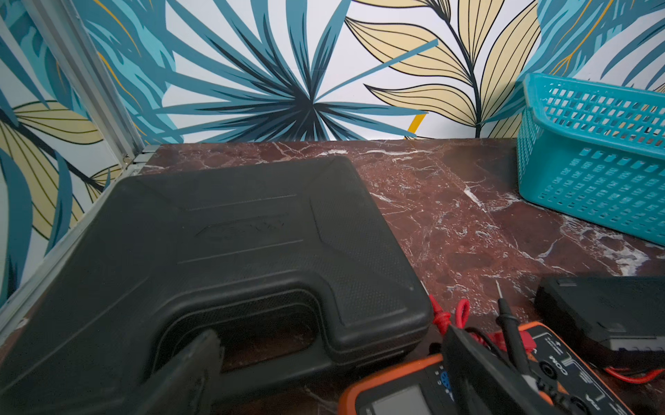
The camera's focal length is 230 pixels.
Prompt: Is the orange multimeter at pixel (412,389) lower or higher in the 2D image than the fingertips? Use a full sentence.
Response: In the 2D image, the orange multimeter at pixel (412,389) appears lower than the fingertips.

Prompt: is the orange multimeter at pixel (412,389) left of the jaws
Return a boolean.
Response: false

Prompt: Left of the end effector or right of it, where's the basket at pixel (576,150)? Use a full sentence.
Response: The lateral correction needed for the basket at pixel (576,150) is to the right.

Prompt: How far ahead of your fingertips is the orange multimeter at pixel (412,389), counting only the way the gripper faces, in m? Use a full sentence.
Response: Looking down the gripper's axis, the fingertips are behind the orange multimeter at pixel (412,389) by 0.011 m.

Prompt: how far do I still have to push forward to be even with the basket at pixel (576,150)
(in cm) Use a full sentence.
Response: The remaining forward travel before the fingers are even with the basket at pixel (576,150) is 18.6 cm.

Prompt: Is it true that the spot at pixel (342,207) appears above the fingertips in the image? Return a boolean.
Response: True.

